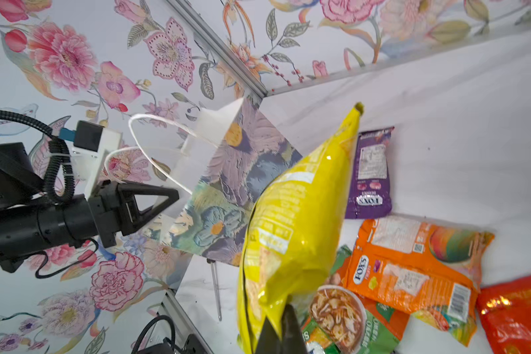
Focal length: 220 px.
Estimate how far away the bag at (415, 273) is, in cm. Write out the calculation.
Actual size ≈ 11.8 cm
Edge pixels: (408, 313), (425, 222)
Size in the image = √((425 − 408)² + (313 − 222)²) = 93 px
Distance = focal length × actual size / size in the image = 220 × 11.8 / 93 = 27.9 cm
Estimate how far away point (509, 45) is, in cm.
36.2
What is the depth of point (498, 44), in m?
0.373
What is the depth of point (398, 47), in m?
0.511
